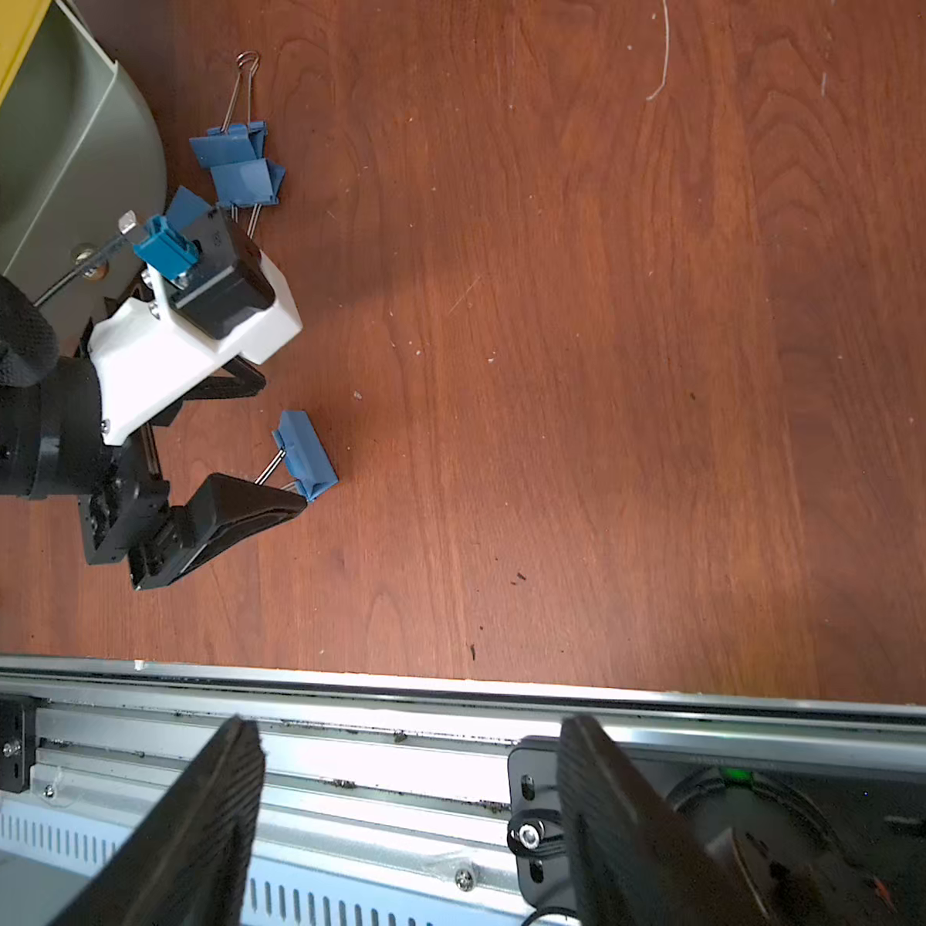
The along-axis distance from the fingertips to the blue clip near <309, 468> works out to 217 millimeters.
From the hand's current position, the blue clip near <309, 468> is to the left.
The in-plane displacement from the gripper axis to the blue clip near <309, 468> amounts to 66 millimeters left and 60 millimeters down.
